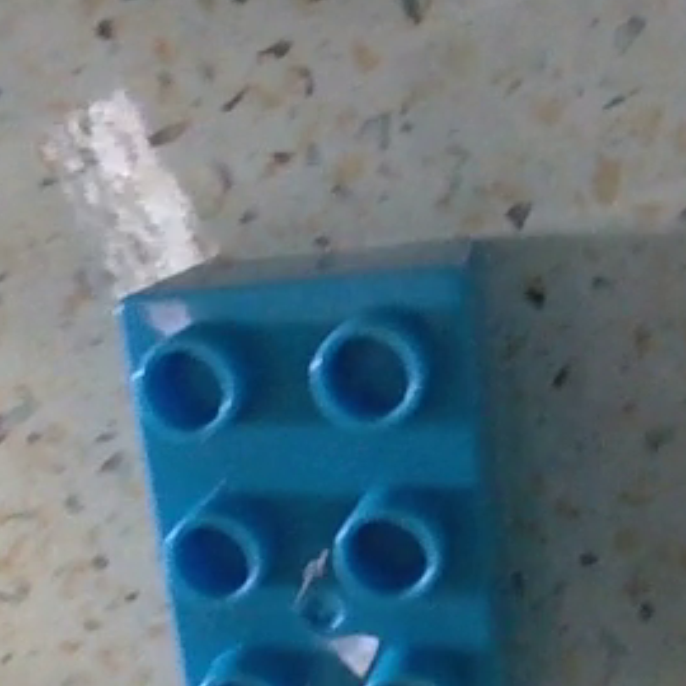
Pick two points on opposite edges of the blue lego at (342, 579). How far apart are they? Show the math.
Physical span ≈ 3.0 cm
Edges: (171, 594), (498, 566)
Span in the image = √((498 − 171)² + (594 − 566)²) = 328 px
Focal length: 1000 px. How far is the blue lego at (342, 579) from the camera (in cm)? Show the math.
Depth = focal length × physical span / span in the image = 1000 × 3.0 / 328 = 9.1 cm
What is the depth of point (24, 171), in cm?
11.0
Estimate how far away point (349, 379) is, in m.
0.084
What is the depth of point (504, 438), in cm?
10.6
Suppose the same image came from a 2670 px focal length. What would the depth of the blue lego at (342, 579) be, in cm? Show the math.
Depth = focal length × physical span / span in the image = 2670 × 3.0 / 328 = 24.4 cm
